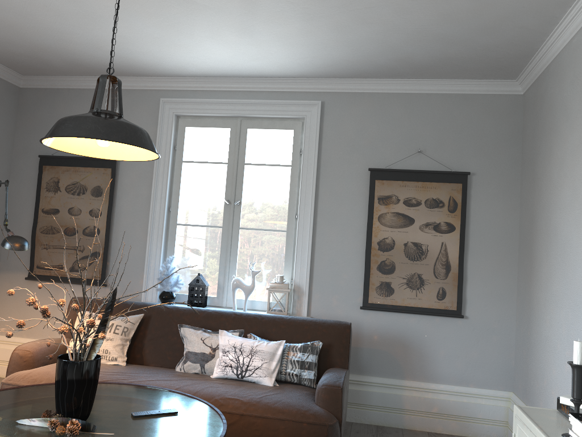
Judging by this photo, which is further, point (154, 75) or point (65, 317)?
point (154, 75)

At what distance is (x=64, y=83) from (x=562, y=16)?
159 inches

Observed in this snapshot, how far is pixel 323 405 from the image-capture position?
289cm

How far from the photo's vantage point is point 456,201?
3954mm

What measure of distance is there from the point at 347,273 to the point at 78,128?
2.58 metres

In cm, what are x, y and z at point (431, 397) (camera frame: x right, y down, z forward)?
(108, 139, 386)

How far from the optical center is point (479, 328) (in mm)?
3877

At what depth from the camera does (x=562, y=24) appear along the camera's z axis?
2975 mm

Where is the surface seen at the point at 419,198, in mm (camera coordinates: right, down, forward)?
(1021, -130, 3999)

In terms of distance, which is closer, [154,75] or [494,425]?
[494,425]

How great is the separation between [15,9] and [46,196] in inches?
69.2

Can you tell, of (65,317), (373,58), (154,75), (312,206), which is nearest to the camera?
(65,317)

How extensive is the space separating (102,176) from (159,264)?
0.95 m

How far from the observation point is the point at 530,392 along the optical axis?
3390 mm

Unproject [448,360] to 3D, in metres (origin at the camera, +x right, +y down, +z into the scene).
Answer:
(1.22, 1.12, 3.90)

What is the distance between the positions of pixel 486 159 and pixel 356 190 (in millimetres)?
1047

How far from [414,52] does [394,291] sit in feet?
5.90

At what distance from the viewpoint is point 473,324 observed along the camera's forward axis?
3.89 metres

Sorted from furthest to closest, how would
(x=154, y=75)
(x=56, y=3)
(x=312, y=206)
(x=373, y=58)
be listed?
1. (x=154, y=75)
2. (x=312, y=206)
3. (x=373, y=58)
4. (x=56, y=3)

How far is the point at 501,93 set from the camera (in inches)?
157

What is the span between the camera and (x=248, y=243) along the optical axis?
14.1ft

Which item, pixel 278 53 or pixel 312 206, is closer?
pixel 278 53

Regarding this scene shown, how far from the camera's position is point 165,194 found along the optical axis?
4.40 metres
